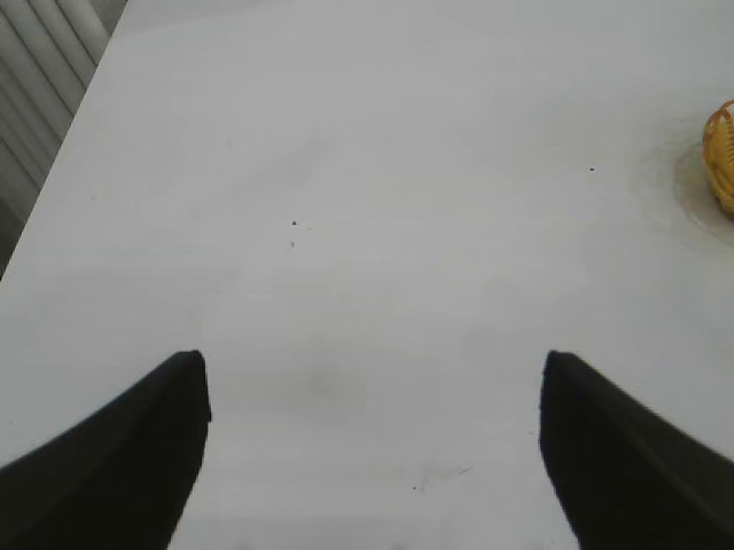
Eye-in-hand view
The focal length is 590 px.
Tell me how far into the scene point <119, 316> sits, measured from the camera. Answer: 39.7cm
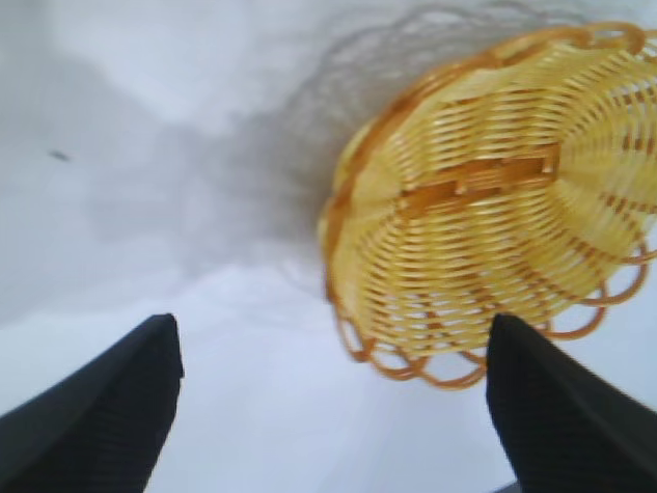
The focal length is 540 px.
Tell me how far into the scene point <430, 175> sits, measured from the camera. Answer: 20.5cm
